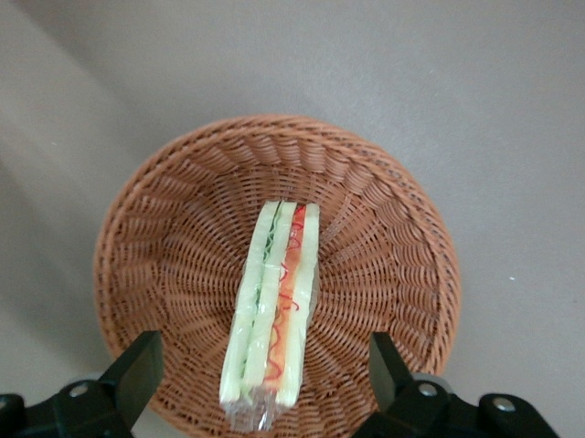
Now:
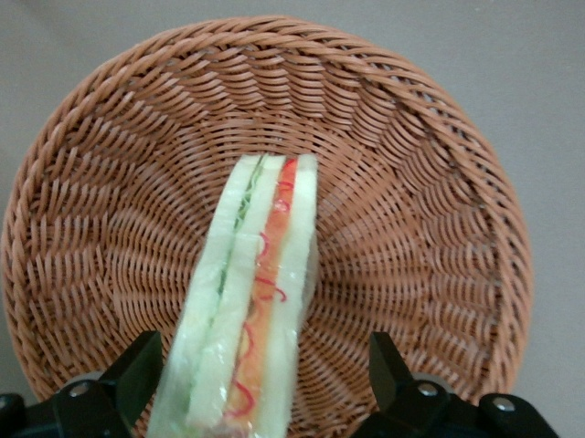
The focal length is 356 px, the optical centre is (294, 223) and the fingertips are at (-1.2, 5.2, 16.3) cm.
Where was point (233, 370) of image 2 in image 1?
[268, 353]
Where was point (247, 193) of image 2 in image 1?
[271, 233]
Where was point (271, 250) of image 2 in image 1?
[289, 275]
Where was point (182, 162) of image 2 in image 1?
[217, 198]
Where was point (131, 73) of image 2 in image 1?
[191, 150]
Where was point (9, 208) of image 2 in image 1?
[100, 239]
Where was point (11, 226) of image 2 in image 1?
[101, 252]
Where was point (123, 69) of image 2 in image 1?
[185, 147]
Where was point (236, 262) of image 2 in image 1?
[266, 284]
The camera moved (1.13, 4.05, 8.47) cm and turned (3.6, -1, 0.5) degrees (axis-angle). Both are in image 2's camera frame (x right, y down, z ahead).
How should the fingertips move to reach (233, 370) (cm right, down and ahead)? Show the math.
Same point in image 1: (268, 353)
Lens distortion: small
Without the rotation = (268, 353) rotated by (-3.6, 1, -0.5) degrees = (275, 379)
Disparity in x = 275 - 233 = 42 px
Pixels from centre = 275 - 294 = -19 px
Depth = (focal length * move right - pixels from centre * move ahead) / disparity = (356 * 1.13 - (-19) * 8.47) / 42 = (402.28 - (-160.93)) / 42 = 563.21 / 42 = 13.4 cm
Right of the camera = (x - centre x) * depth / focal length = (233 - 294) * 13.4 / 356 = -2.3 cm
Down from the camera = (y - centre y) * depth / focal length = (370 - 223) * 13.4 / 356 = 5.5 cm
Offset = (right, down, depth) - fingertips = (-2.3, 5.5, 13.4) - (-1.2, 5.2, 16.3) = (-1.1, 0.3, -2.9) cm
Between the fingers? maybe
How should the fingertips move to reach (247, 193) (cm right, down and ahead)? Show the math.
Same point in image 1: (271, 233)
Lens distortion: small
Without the rotation = (271, 233) rotated by (-3.6, 1, -0.5) degrees = (277, 256)
Disparity in y = 256 - 193 = 63 px
Pixels from centre = 256 - 223 = 33 px
Depth = (focal length * move down - pixels from centre * move ahead) / disparity = (356 * 4.05 - 33 * 8.47) / 63 = (1441.8 - 279.51) / 63 = 1162.29 / 63 = 18.4 cm
Right of the camera = (x - centre x) * depth / focal length = (247 - 294) * 18.4 / 356 = -2.4 cm
Down from the camera = (y - centre y) * depth / focal length = (193 - 223) * 18.4 / 356 = -1.6 cm
Offset = (right, down, depth) - fingertips = (-2.4, -1.6, 18.4) - (-1.2, 5.2, 16.3) = (-1.2, -6.8, 2.1) cm
Between the fingers? no
